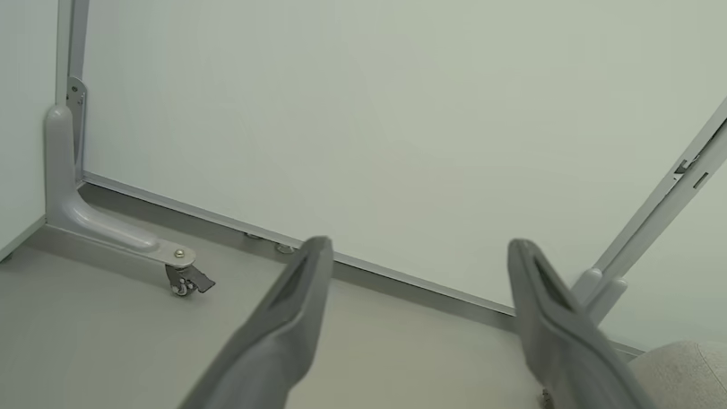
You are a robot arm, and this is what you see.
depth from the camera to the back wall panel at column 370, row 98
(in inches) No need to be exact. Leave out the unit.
27

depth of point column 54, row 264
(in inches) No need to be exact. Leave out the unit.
28

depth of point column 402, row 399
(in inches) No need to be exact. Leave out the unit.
28

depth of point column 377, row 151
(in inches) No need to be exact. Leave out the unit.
29

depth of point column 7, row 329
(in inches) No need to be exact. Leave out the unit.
24

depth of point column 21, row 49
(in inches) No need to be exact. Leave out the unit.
20

